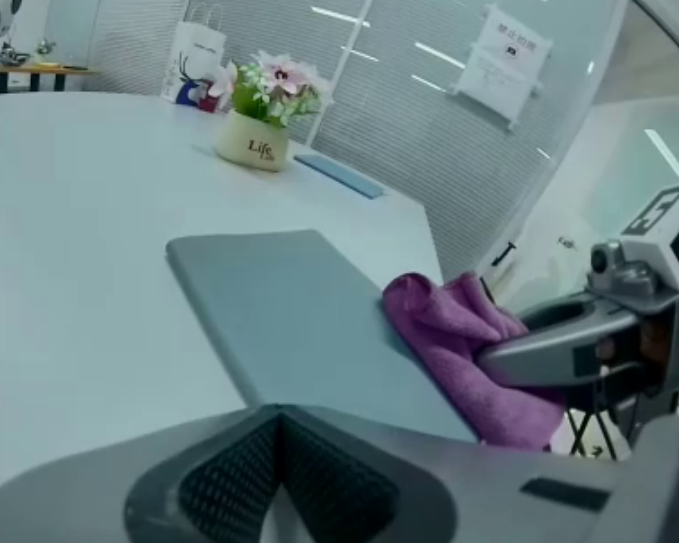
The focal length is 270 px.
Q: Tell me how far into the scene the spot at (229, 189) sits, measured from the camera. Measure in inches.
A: 12.0
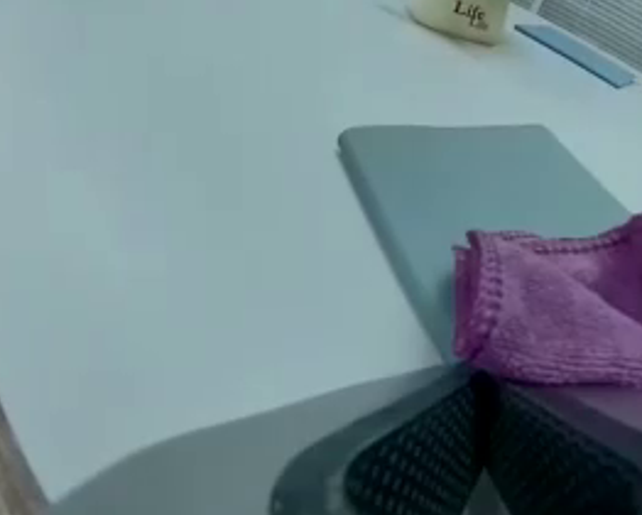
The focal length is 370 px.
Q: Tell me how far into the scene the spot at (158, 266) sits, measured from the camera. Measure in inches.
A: 5.6
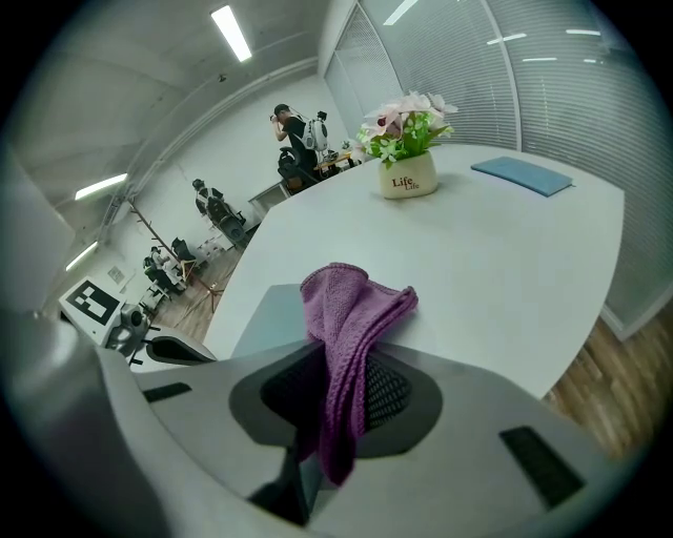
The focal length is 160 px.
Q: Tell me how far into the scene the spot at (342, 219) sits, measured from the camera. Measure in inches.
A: 13.5
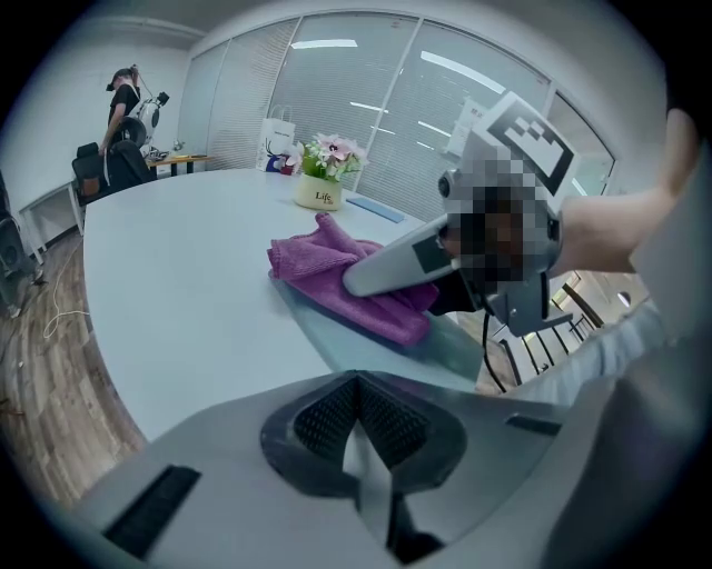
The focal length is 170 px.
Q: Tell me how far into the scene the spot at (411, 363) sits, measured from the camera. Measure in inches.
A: 5.2
